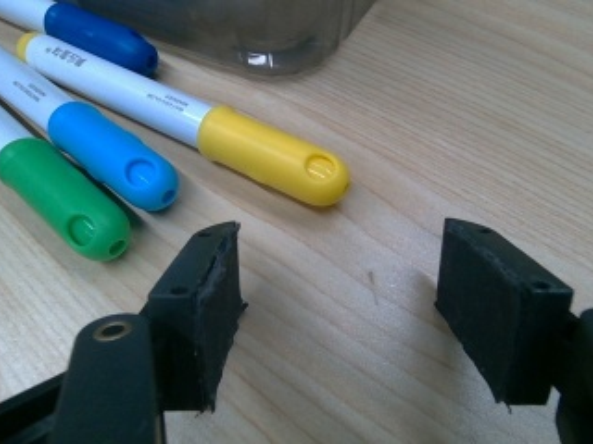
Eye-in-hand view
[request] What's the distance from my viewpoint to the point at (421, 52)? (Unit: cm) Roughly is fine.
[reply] 16 cm
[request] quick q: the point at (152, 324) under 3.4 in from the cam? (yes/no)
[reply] yes
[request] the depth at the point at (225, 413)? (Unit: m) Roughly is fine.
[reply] 0.10 m
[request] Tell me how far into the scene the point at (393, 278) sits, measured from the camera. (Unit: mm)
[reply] 111 mm
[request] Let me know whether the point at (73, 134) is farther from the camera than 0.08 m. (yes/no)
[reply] yes
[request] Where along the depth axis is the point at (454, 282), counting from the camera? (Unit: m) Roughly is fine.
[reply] 0.08 m
